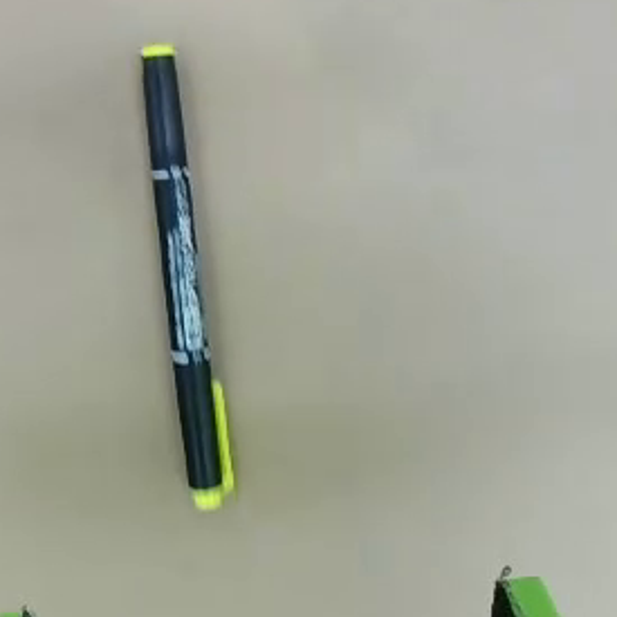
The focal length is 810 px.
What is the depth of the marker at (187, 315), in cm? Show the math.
Physical span ≈ 13.7 cm
Edge pixels: (149, 45), (215, 507)
Apparent span = sqrt((215 - 149)^2 + (507 - 45)^2) = 467 px
Distance from the camera = focal length * physical span / apparent span = 810 * 13.7 / 467 = 23.8 cm
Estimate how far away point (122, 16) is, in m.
0.214
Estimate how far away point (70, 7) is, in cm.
21.4
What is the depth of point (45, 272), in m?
0.236
